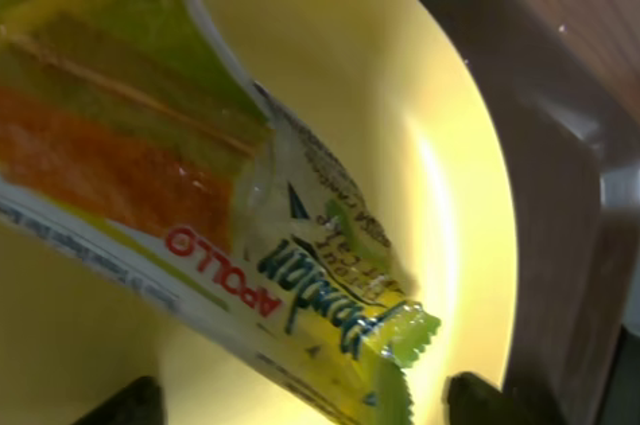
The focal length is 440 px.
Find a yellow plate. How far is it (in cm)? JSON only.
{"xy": [8, 338], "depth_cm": 8.2}
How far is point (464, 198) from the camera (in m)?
0.128
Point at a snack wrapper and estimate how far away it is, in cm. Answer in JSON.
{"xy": [77, 109], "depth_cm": 6.9}
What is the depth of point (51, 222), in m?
0.067
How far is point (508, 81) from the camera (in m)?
0.153
